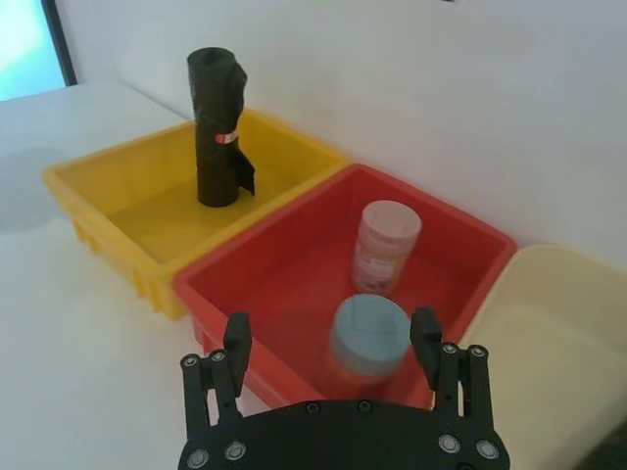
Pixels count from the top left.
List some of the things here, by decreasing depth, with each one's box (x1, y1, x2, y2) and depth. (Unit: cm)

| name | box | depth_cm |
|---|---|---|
| monitor screen | [0, 0, 75, 101] | 75.0 |
| yellow plastic bin | [43, 110, 348, 319] | 42.1 |
| red plastic bin | [174, 164, 516, 407] | 37.4 |
| yellow plastic bin | [463, 246, 627, 470] | 35.8 |
| black plastic bag roll | [187, 48, 255, 208] | 33.4 |
| jar with pink lid | [353, 201, 422, 296] | 31.3 |

